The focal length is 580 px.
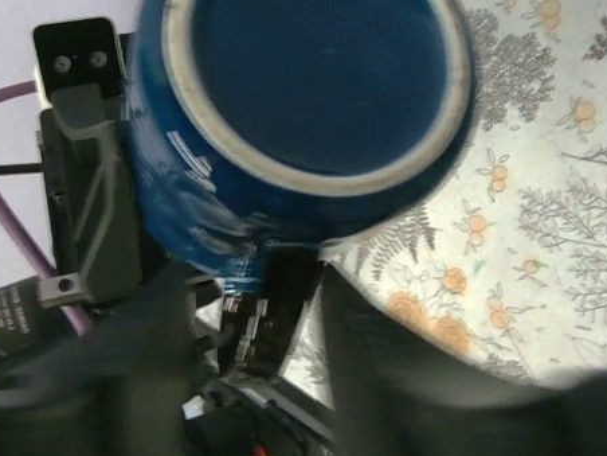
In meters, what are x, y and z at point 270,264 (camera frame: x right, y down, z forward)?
(-0.008, 0.008, 0.129)

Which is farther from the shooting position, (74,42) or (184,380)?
(74,42)

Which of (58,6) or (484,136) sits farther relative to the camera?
(58,6)

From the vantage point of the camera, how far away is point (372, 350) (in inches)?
3.46

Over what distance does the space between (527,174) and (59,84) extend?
0.863 ft

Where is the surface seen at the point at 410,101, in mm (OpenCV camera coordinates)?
(20, -25, 114)

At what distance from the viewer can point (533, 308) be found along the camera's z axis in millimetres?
356

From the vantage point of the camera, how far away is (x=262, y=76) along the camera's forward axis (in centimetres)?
11.1

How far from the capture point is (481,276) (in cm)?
38.3

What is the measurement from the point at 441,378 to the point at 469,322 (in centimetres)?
33.5

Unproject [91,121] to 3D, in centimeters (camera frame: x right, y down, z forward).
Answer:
(-8.4, -4.2, 22.2)

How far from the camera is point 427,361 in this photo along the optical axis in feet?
0.28

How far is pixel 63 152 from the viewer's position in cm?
23.7

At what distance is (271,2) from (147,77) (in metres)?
0.03

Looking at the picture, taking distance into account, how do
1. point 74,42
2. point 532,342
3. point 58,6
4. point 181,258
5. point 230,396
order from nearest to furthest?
point 181,258 < point 74,42 < point 532,342 < point 230,396 < point 58,6

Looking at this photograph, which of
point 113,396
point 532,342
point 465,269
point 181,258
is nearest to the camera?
point 113,396

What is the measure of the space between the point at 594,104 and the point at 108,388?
311 mm

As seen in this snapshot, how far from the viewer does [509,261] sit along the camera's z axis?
36.5cm

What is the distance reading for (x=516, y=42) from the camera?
34.0cm

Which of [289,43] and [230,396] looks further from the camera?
[230,396]

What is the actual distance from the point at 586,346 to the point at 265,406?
13.74 inches

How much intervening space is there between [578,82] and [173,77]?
275 millimetres

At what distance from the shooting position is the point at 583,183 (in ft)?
1.06
